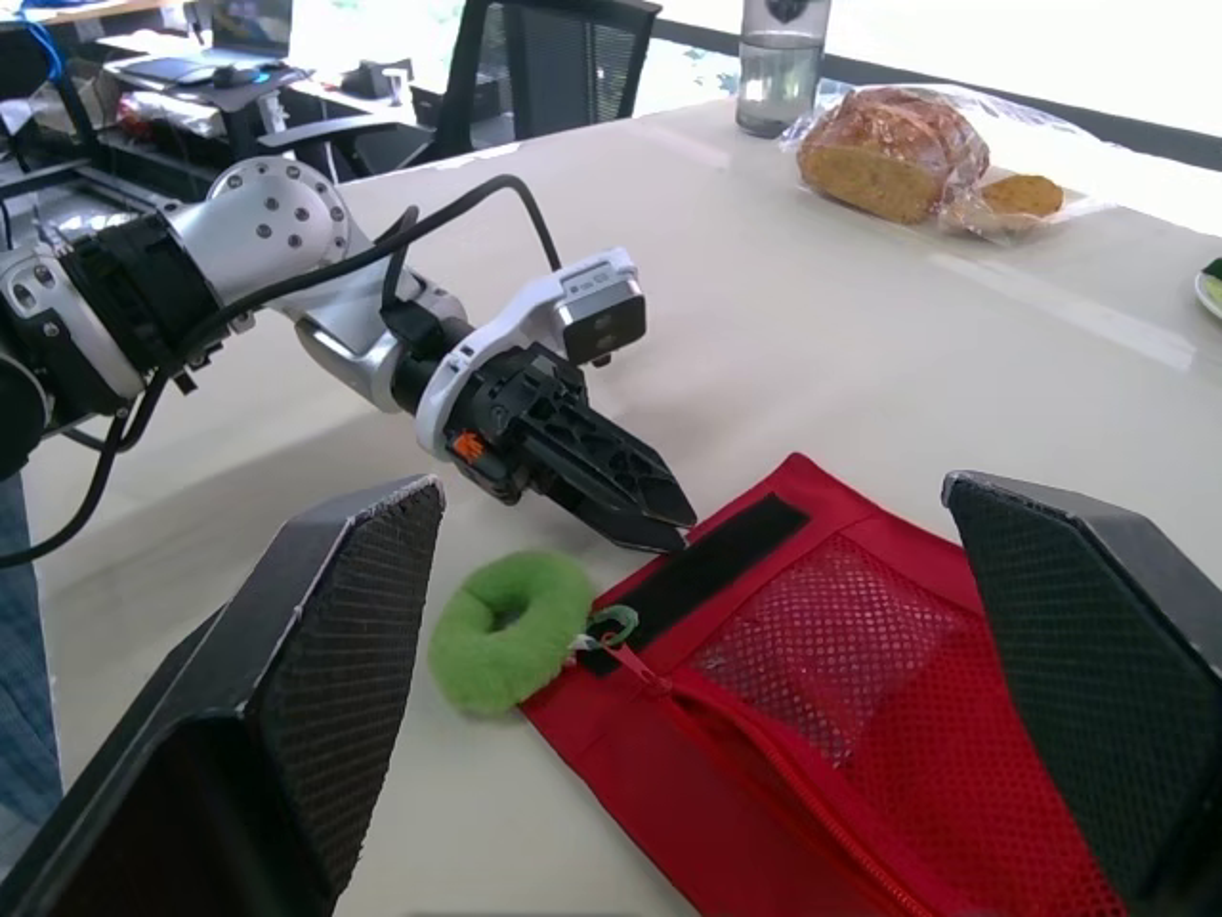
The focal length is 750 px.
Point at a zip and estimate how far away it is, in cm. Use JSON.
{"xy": [631, 660], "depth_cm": 27.5}
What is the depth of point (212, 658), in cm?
6.1
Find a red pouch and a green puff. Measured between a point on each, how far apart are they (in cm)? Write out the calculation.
Red pouch: pixel (804, 736), depth ~ 25.1 cm
Green puff: pixel (485, 669), depth ~ 27.0 cm
Gap across the image ~ 11.3 cm
Depth gap = 27.0 - 25.1 = 1.9 cm
Straight-line distance = sqrt(gap across the image**2 + depth gap**2) = sqrt(11.3**2 + 1.9**2) = 11.5 cm
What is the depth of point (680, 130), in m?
0.770
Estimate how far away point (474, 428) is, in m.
0.312
